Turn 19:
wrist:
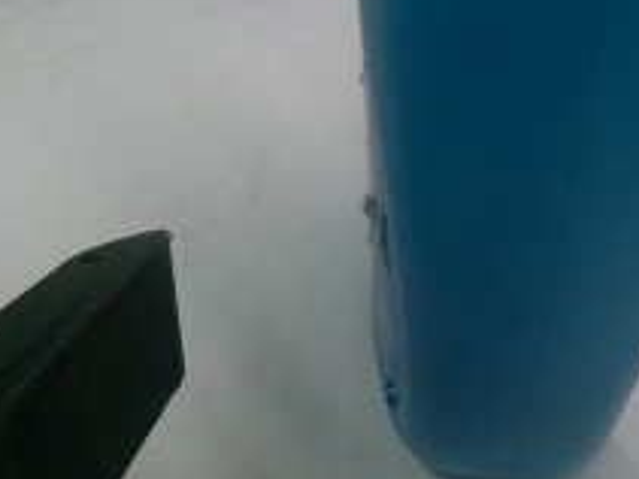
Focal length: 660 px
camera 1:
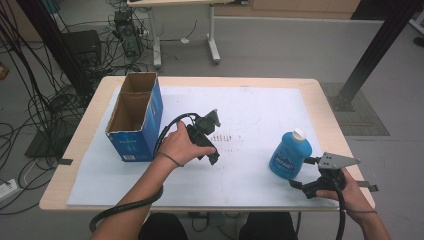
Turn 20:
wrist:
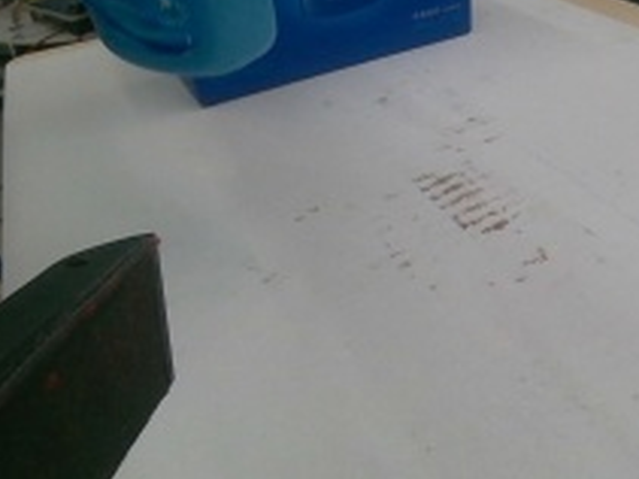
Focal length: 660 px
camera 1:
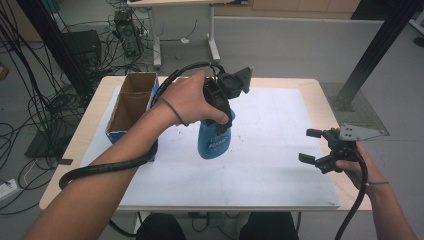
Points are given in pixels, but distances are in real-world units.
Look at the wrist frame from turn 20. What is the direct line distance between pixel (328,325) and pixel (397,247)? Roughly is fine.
Roughly 6 cm in a straight line.
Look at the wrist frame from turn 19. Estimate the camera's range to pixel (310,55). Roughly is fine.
Pixel (310,55) sits about 28 cm away.
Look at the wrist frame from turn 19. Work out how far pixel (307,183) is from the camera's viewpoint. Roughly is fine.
Estimated at 24 cm.
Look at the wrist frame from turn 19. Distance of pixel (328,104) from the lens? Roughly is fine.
26 cm.
